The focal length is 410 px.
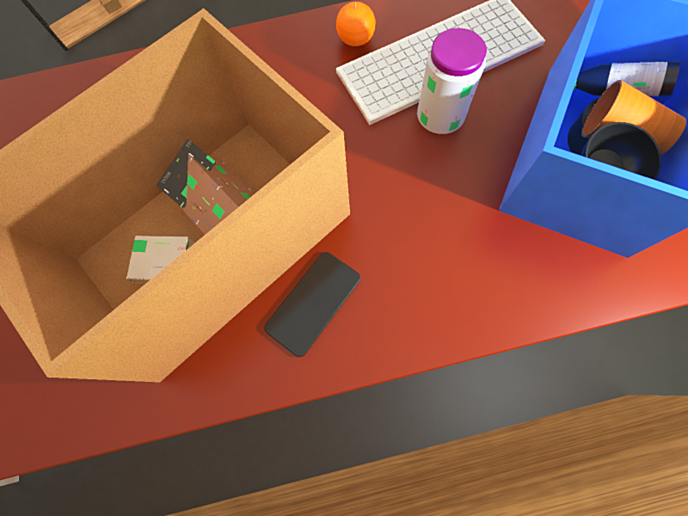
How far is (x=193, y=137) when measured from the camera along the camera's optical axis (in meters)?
0.646

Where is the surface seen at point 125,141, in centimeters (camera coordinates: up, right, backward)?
(16.1, -30.2, -56.2)

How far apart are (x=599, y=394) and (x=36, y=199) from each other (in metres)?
1.518

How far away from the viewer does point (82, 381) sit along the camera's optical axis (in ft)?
1.950

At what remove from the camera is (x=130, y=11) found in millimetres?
1901

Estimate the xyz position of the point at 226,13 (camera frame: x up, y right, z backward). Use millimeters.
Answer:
(1126, -540, -1869)

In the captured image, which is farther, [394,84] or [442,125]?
[394,84]

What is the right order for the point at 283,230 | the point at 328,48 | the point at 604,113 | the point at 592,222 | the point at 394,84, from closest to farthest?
the point at 283,230 → the point at 592,222 → the point at 604,113 → the point at 394,84 → the point at 328,48

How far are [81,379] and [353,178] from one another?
513mm

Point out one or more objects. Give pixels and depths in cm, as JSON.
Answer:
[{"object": "keyboard", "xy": [404, 59], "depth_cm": 72.8}, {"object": "jar", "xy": [451, 79], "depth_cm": 57.3}, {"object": "bottle", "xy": [631, 74], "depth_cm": 59.9}, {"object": "card", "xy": [179, 172], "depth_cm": 59.6}]

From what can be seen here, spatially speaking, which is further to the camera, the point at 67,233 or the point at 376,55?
the point at 376,55

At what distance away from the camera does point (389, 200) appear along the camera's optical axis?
661mm

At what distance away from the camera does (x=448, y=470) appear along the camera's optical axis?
904 mm

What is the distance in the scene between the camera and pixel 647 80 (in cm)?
59.1

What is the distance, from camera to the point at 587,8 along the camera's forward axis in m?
0.591

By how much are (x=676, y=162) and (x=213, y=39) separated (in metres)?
0.656

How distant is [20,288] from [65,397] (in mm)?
233

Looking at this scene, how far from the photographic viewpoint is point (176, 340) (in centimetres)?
52.6
